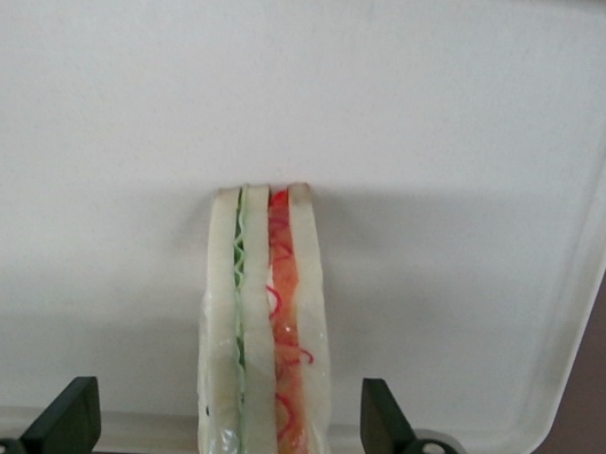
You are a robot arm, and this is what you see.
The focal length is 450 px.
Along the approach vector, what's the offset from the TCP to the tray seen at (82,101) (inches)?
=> 2.5 inches
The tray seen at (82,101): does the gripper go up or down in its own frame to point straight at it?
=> up
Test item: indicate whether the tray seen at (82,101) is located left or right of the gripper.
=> left
